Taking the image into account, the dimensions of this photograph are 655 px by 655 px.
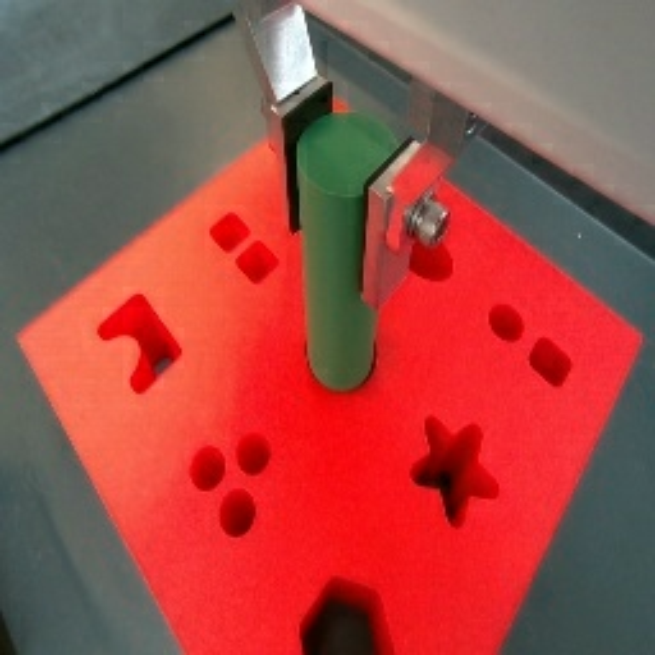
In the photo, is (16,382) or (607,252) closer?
(16,382)

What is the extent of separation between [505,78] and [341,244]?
6.5cm

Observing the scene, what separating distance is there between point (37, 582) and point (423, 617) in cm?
18.7

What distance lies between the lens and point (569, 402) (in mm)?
188

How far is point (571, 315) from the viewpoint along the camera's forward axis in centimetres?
20.9

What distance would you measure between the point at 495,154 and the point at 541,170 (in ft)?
0.121

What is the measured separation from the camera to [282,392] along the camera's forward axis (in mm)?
188

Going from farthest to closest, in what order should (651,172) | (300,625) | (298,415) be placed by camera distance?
1. (298,415)
2. (300,625)
3. (651,172)

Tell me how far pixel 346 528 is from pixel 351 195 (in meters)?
0.102

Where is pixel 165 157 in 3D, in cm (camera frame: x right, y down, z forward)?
(-12.9, -10.6, 33.1)

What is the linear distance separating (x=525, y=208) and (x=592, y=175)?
0.269 meters

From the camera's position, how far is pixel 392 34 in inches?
3.22

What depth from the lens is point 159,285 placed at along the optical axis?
21.4cm

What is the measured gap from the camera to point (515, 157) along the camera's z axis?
327 millimetres

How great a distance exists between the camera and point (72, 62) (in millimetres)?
355

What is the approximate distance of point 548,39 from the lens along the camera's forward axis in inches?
2.49

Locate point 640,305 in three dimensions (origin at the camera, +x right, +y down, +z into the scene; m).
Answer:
(0.221, -0.011, 0.272)

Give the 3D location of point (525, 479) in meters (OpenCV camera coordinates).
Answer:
(0.089, 0.050, 0.172)

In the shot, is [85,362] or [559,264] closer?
[85,362]

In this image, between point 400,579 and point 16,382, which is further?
point 16,382

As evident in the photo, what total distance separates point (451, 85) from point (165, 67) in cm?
38.9

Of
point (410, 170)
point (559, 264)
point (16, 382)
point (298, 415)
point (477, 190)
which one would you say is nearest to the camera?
point (410, 170)

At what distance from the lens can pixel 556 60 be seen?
64mm
